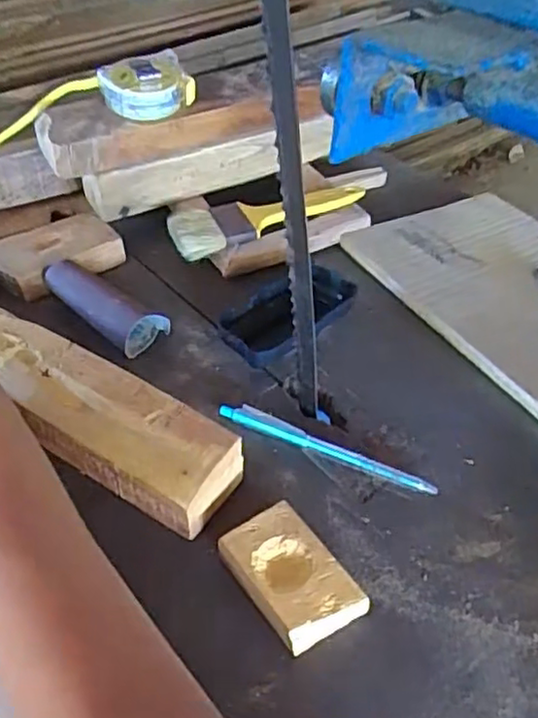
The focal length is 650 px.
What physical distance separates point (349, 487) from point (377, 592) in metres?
0.07

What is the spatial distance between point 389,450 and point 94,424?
183mm

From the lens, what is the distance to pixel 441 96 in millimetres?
279

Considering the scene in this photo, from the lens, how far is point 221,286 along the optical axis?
0.53m

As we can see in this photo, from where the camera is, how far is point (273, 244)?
531 millimetres

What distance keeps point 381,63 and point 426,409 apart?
0.810 ft

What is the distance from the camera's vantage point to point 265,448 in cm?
40.8

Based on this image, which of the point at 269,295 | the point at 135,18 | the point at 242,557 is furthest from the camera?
the point at 135,18

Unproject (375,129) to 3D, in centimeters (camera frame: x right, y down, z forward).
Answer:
(4.4, -9.5, 27.1)

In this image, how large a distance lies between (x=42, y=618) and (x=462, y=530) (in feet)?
0.80

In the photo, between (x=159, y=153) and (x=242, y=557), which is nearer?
(x=242, y=557)

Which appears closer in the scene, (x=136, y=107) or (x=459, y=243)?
(x=136, y=107)

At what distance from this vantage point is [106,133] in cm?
49.8

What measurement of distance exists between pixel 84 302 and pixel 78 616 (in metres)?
0.30

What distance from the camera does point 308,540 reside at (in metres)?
0.34

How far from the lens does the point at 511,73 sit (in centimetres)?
23.3

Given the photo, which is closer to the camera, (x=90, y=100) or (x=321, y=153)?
(x=90, y=100)

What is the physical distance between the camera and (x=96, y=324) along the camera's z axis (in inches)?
18.57

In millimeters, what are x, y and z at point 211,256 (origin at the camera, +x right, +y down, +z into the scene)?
(-47, -84, 527)

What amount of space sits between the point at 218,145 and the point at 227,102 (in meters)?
0.04

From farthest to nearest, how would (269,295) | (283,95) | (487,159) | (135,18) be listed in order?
(487,159) → (135,18) → (269,295) → (283,95)

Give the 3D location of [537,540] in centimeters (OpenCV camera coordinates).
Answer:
(14.8, 10.1, 36.9)

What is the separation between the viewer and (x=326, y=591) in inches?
12.68
